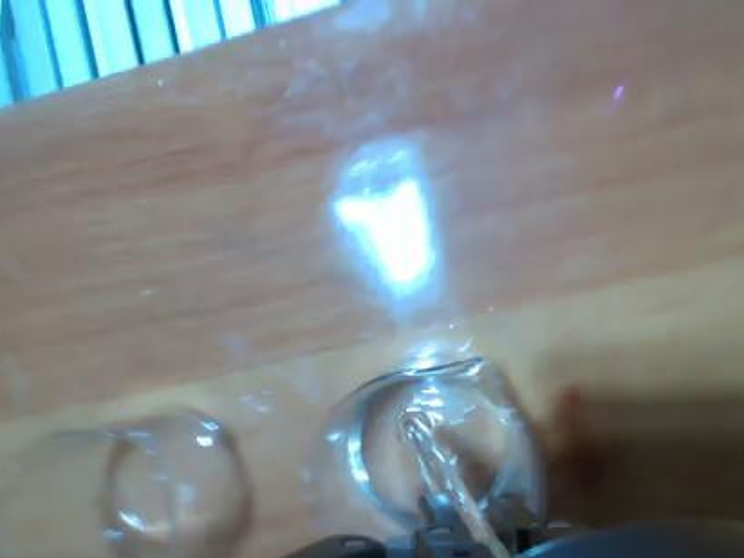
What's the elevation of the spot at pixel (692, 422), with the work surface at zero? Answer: 0.0 inches.
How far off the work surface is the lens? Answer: 16.0 inches.
